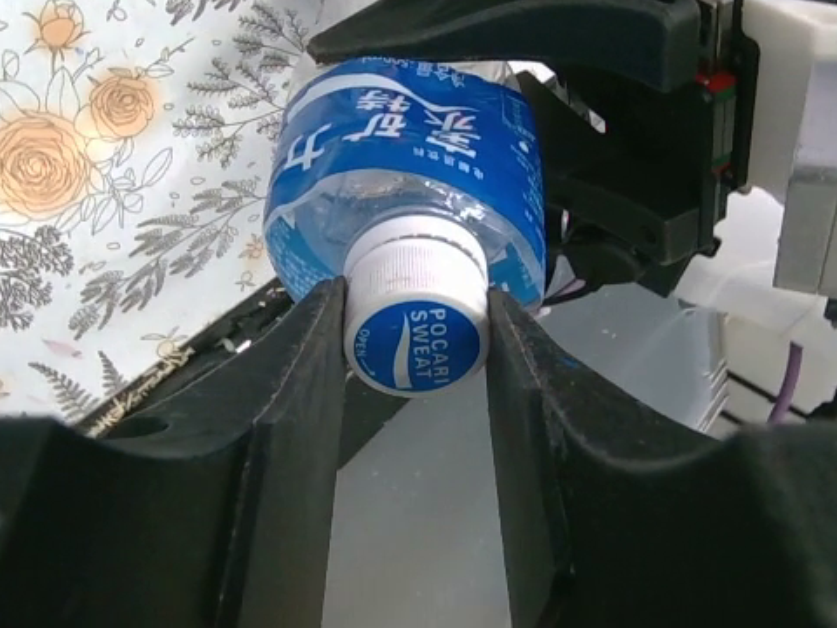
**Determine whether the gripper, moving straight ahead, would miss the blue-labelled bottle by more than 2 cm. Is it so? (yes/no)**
No.

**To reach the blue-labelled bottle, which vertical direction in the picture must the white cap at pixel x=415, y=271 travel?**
Up.

